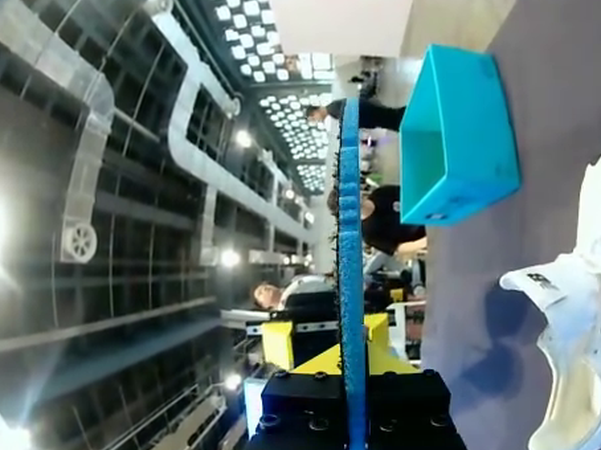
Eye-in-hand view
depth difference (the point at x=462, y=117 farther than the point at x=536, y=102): 9.9 cm
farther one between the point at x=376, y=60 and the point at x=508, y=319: The point at x=376, y=60
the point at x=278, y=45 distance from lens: 577.5 cm
